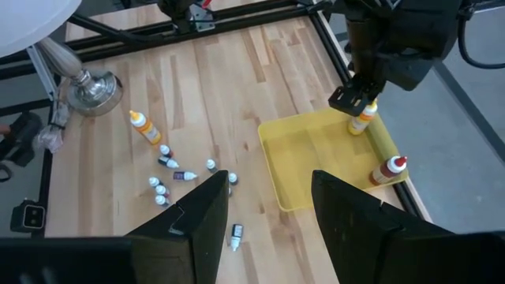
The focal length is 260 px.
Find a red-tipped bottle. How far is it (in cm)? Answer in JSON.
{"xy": [391, 168], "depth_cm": 45.8}
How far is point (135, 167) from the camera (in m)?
0.58
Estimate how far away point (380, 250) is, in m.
0.06
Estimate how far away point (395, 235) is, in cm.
6.0
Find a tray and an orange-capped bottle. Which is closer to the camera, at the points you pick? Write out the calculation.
Tray: pixel (309, 144), depth ≈ 58.3 cm
Orange-capped bottle: pixel (143, 125), depth ≈ 52.9 cm
Compare the depths: 52.9 < 58.3
Closer: orange-capped bottle
